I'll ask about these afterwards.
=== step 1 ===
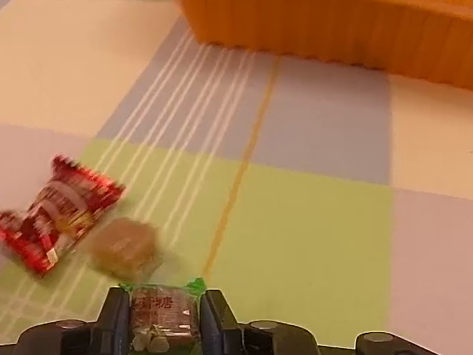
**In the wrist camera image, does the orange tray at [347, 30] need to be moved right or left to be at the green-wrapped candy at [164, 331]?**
left

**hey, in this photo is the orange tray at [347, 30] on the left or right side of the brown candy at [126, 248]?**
right

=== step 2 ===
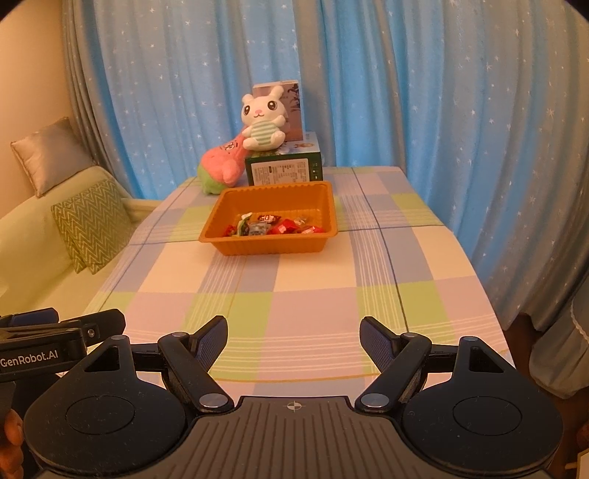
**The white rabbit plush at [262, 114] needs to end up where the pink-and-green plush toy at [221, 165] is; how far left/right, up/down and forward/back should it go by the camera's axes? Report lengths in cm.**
left: 13.1 / down: 11.1 / forward: 10.5

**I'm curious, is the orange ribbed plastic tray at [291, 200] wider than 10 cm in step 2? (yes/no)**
Yes.

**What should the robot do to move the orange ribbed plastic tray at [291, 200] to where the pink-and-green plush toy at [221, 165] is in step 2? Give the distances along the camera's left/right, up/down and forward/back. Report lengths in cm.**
left: 20.8 / up: 13.0 / forward: 9.7

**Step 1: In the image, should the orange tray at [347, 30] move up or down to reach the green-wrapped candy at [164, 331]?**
down

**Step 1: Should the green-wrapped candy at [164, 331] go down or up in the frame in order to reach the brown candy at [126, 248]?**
up

